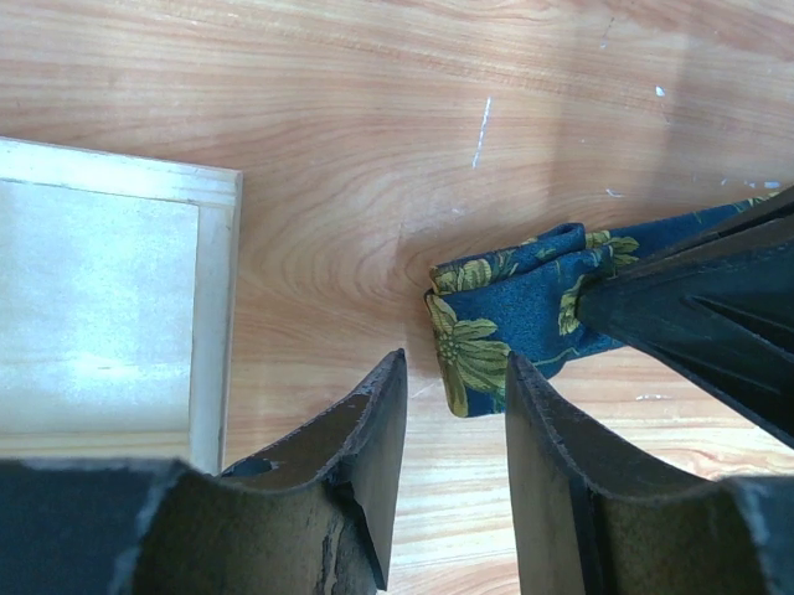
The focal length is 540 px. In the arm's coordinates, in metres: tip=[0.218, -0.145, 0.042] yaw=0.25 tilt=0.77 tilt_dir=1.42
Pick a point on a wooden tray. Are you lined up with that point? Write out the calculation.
Wooden tray: pixel (81, 238)
Where the gripper would land if lowered vertically: (433, 346)
Offset right in the image ≈ -0.093 m
Offset up in the image ≈ 0.035 m
Image right, in the arm's axes = (cos(yaw), sin(yaw)) = (cos(0.25), sin(0.25)) = (0.969, 0.247)
Image up, in the arm's axes = (-sin(yaw), cos(yaw)) = (-0.247, 0.969)
Move = offset right * image right + offset up * image up = -0.093 * (0.969, 0.247) + 0.035 * (-0.247, 0.969) = (-0.099, 0.011) m
New position = tip + move = (0.218, -0.145) + (-0.099, 0.011) = (0.119, -0.134) m
Length of the move = sqrt((-0.099)^2 + 0.011^2) = 0.100 m
Lined up (within 0.02 m)? 0.100 >= 0.02, so no
